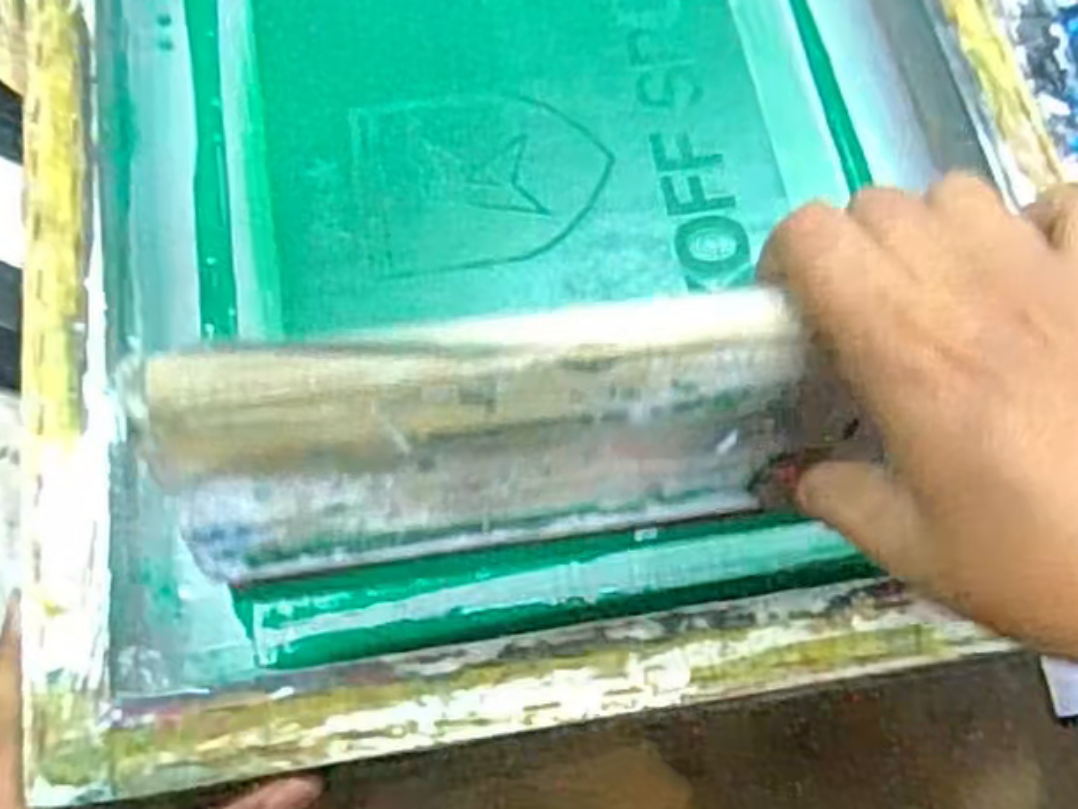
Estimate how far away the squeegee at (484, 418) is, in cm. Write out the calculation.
Endpoints: (153, 473), (821, 381)
True size ≈ 19.1 cm
Apparent size = √((821 - 153)² + (473 - 381)²) = 674 px
Focal length ≈ 1130 px
Distance from the camera = focal length × true size / apparent size = 1130 × 19.1 / 674 = 32.0 cm
